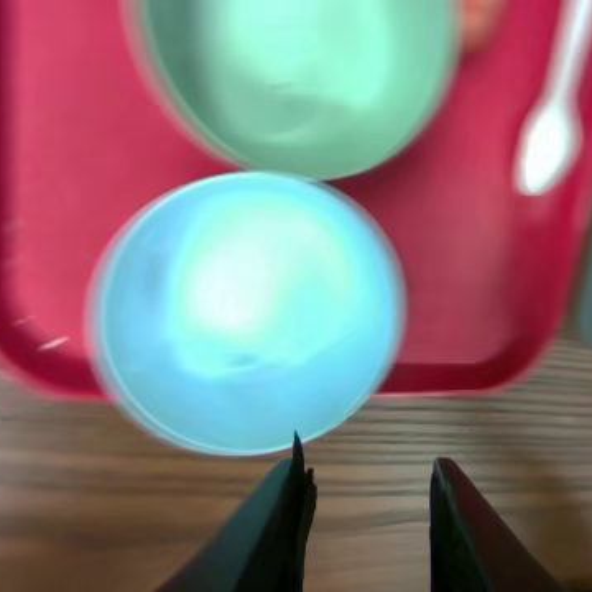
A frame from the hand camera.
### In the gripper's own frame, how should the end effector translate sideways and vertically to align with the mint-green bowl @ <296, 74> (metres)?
It's 0.033 metres left and 0.057 metres up.

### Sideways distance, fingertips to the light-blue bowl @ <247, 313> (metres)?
Roughly 0.057 metres left.

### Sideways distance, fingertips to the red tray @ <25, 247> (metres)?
Roughly 0.145 metres left.

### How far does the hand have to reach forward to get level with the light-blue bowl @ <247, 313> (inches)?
5.8 inches more.

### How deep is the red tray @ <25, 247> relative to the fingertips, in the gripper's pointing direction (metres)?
0.139 metres forward.

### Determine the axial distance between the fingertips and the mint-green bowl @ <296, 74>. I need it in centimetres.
Something like 18.9 centimetres.

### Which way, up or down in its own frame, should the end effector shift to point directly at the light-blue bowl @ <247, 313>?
Shift down.

